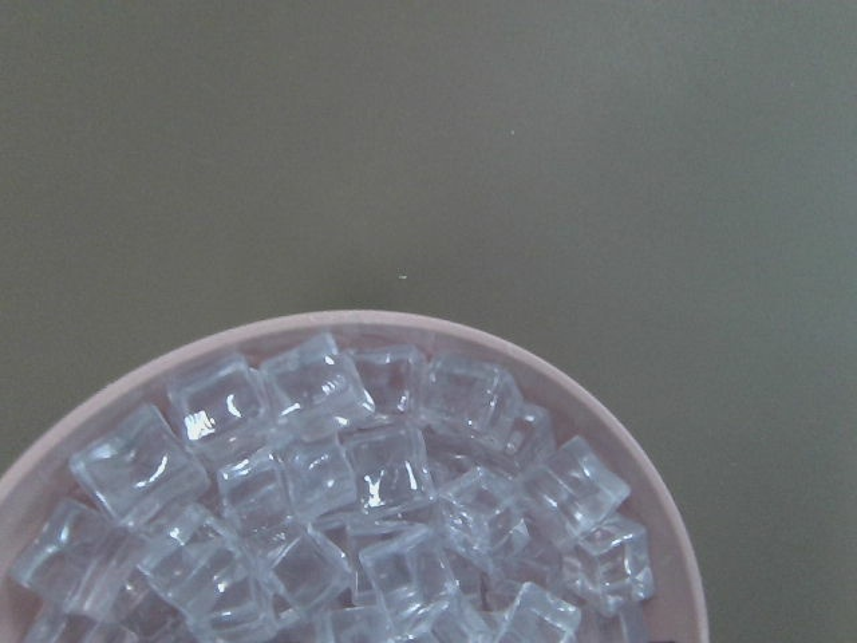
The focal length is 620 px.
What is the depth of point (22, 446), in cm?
21.7
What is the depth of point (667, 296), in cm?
28.0
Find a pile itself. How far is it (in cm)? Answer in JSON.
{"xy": [376, 494], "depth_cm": 18.4}
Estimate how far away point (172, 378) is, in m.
0.150
